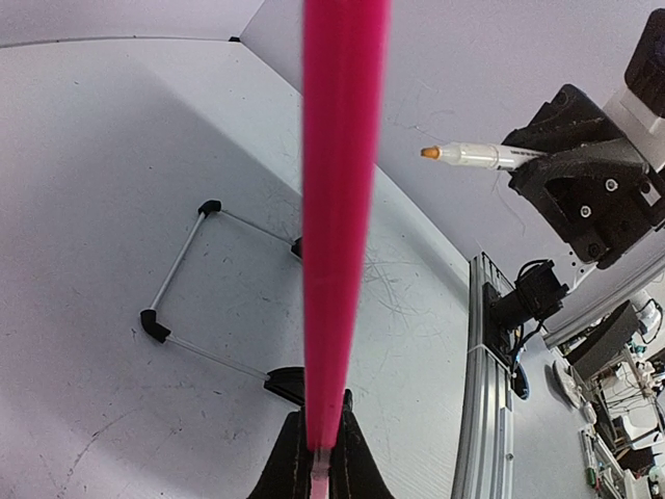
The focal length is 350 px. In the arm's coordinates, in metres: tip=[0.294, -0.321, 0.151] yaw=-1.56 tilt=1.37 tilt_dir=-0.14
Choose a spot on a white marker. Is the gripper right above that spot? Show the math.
White marker: pixel (493, 156)
Where the gripper would land: (178, 479)
Offset right in the picture ≈ 0.025 m
Offset up in the picture ≈ 0.078 m
Picture right, in the arm's axes = (cos(yaw), sin(yaw)) = (cos(-1.56), sin(-1.56)) = (0.011, -1.000)
Picture up, in the arm's axes = (-sin(yaw), cos(yaw)) = (1.000, 0.011)
Move = offset right * picture right + offset up * picture up = 0.025 * (0.011, -1.000) + 0.078 * (1.000, 0.011) = (0.078, -0.024) m
Goal = tip + move = (0.294, -0.321) + (0.078, -0.024) = (0.372, -0.345) m
Length of the move = sqrt(0.078^2 + (-0.024)^2) = 0.082 m
Lined up (within 0.02 m)? 0.082 >= 0.02, so no
